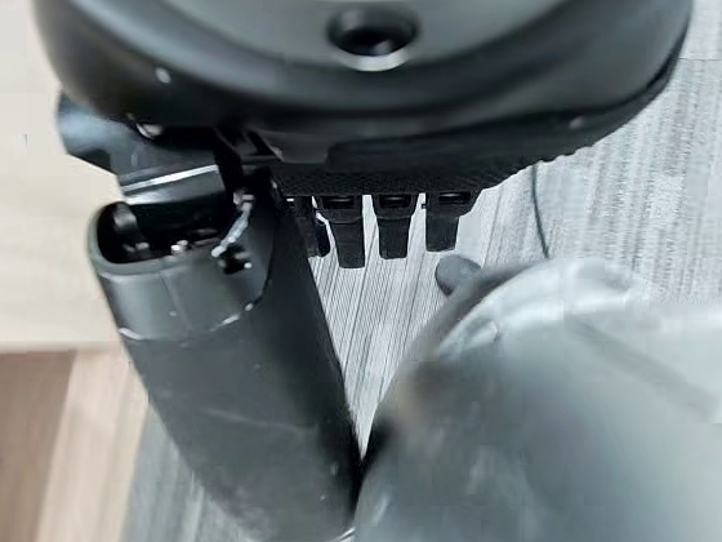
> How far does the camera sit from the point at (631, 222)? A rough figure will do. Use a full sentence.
The point at (631, 222) has a depth from the camera of 497 millimeters.
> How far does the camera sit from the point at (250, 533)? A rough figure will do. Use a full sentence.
The point at (250, 533) has a depth from the camera of 83 millimeters.
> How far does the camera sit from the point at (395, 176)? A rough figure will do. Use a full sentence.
The point at (395, 176) has a depth from the camera of 67 millimeters.
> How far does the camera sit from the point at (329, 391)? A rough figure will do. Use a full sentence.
The point at (329, 391) has a depth from the camera of 69 millimeters.
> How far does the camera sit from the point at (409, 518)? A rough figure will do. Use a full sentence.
The point at (409, 518) has a depth from the camera of 73 millimeters.
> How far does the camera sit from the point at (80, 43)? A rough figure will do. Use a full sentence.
The point at (80, 43) has a depth from the camera of 43 millimeters.
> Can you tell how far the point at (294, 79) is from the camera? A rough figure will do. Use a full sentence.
The camera depth at the point at (294, 79) is 44 millimeters.
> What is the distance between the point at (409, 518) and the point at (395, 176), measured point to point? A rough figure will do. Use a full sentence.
Taking depth into account, the point at (409, 518) and the point at (395, 176) are 64 millimeters apart.
